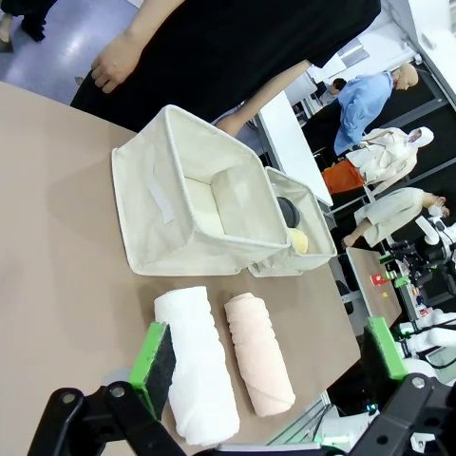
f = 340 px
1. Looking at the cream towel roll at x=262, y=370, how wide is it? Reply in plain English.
Probably around 7.4 centimetres.
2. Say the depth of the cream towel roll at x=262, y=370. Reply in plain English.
Looks like 53.7 centimetres.
